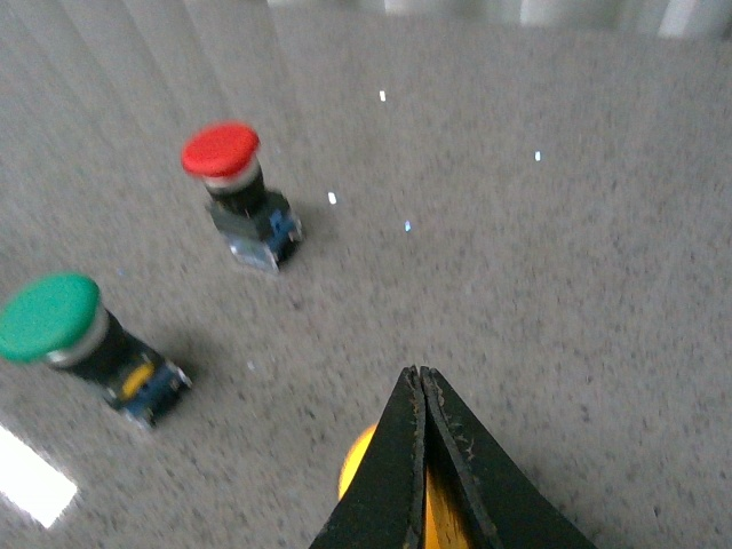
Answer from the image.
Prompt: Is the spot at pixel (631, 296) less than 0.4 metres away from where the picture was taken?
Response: Yes.

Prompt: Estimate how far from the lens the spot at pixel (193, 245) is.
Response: 0.279 metres.

